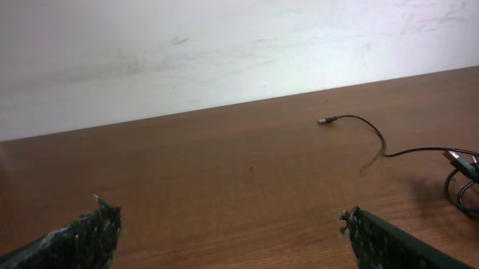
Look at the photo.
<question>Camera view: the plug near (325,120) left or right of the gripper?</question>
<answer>I'm going with right.</answer>
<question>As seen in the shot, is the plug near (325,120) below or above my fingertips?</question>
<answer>The plug near (325,120) appears above the fingertips in the shot.</answer>
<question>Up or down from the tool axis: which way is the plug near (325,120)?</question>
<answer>Go down.</answer>
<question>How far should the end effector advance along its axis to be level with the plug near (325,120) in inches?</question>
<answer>It's 15.3 inches.</answer>
